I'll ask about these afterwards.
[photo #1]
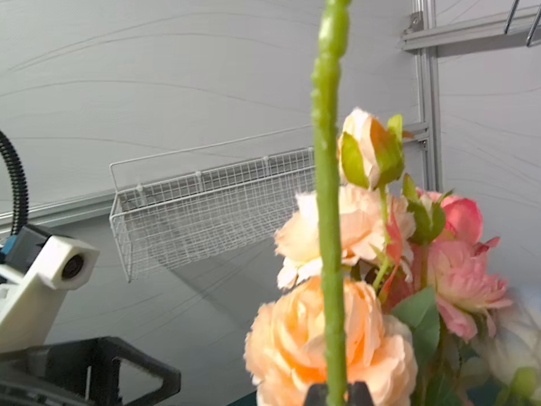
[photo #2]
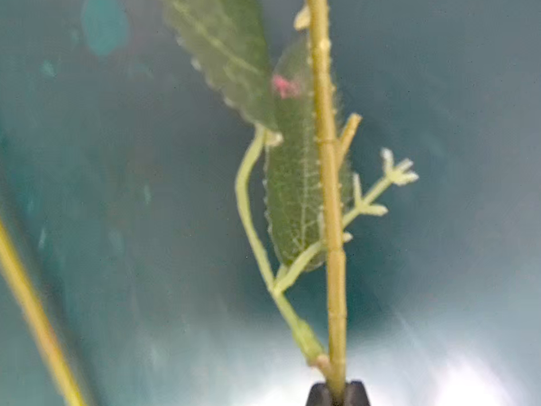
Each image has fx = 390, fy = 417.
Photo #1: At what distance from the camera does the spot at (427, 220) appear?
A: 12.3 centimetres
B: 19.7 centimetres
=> B
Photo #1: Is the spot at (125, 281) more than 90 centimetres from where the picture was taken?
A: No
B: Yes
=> A
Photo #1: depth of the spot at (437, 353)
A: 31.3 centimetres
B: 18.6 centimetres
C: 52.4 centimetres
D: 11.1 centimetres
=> B
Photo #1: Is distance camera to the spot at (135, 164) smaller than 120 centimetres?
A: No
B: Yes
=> B
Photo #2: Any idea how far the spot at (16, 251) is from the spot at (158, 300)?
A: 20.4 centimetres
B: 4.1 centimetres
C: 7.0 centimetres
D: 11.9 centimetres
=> B
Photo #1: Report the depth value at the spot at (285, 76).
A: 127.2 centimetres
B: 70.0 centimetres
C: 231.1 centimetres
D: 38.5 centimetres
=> B
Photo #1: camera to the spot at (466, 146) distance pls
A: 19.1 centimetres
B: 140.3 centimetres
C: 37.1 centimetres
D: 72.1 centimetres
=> D
